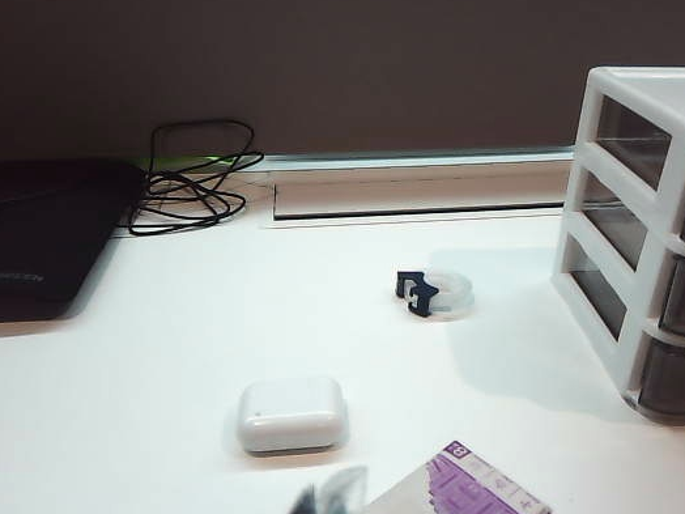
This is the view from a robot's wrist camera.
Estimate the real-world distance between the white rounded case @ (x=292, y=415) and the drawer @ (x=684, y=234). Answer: 20.9cm
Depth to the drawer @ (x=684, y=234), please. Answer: 27.2cm
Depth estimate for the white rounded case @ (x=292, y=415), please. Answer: 30.0cm
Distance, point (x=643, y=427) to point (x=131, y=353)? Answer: 30.4cm
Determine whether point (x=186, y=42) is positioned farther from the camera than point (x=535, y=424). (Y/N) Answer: Y
